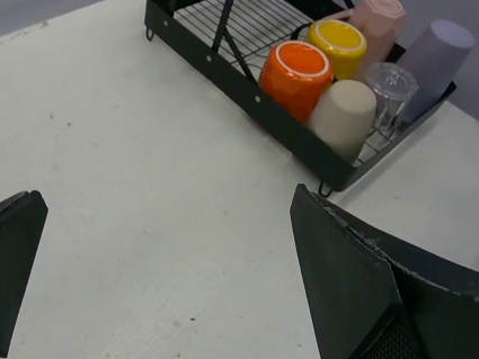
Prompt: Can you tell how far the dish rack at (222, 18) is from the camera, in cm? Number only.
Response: 57.1

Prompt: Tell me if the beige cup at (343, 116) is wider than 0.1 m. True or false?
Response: False

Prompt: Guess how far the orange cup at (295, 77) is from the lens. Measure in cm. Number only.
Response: 53.3

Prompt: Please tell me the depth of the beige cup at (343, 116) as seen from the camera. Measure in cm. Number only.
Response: 48.7

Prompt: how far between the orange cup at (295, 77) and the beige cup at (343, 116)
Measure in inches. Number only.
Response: 3.2

